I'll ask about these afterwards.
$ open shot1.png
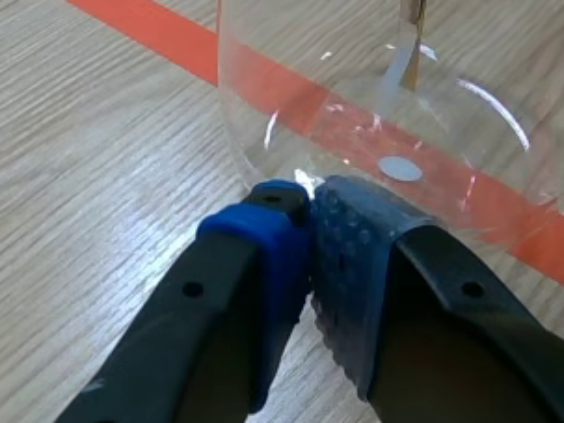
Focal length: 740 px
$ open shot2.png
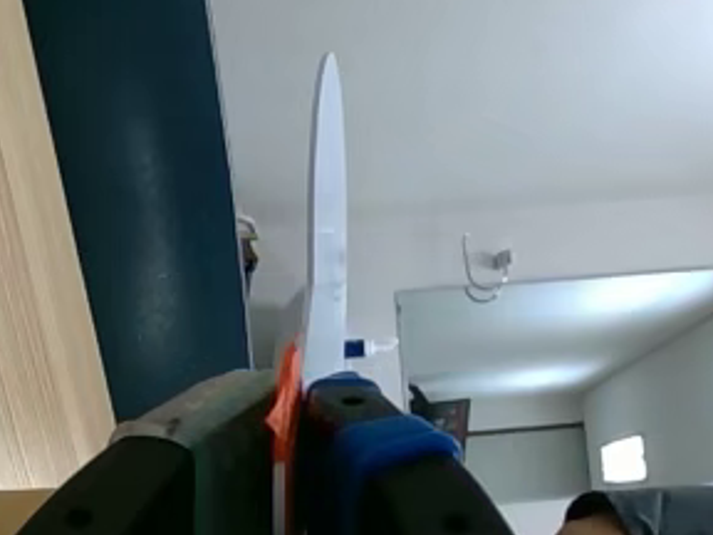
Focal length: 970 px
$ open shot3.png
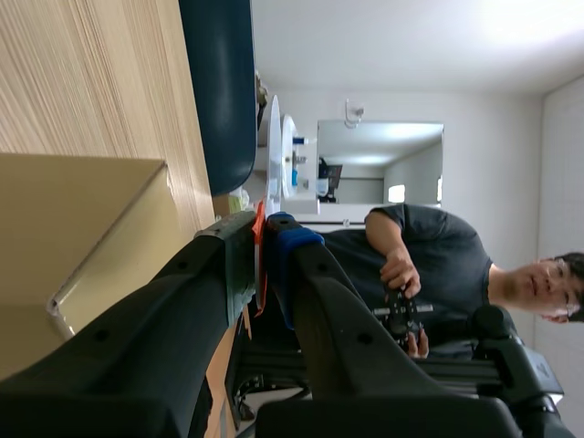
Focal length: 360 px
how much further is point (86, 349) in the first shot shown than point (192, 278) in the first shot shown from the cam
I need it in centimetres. 6.1cm
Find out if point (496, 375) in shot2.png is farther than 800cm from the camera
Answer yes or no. no
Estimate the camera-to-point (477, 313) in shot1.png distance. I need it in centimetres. 10.3cm
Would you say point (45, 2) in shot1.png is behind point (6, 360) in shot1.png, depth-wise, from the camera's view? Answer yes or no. yes
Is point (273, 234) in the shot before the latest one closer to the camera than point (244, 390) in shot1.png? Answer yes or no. no
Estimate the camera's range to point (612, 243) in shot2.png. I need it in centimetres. 292.7cm
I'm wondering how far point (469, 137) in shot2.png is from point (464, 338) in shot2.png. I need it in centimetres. 90.1cm
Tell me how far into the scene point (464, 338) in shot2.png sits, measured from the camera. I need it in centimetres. 321.5cm
